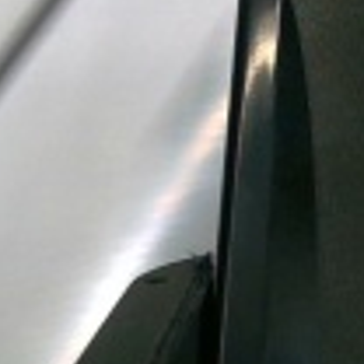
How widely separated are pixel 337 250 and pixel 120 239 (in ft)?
0.176

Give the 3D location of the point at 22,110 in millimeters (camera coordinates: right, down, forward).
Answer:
(-27, -12, 142)

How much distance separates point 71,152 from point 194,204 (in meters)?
0.023

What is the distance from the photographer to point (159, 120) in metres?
0.138

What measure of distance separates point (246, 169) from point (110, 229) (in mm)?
46

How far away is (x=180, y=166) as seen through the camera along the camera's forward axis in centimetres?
13.3

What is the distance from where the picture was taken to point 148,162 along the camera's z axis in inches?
5.28

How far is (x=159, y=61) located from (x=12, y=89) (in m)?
0.026

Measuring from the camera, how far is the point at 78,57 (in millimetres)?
146

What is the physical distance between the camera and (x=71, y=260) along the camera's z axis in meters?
0.128

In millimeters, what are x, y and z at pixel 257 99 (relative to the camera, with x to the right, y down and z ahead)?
(9, -10, 92)

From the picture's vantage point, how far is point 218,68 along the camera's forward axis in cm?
14.2

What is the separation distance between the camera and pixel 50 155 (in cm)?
13.7

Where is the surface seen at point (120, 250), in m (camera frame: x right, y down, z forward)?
(-0.009, 0.011, 0.127)

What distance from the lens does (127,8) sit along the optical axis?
0.150m

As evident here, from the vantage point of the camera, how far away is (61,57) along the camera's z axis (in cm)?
14.7
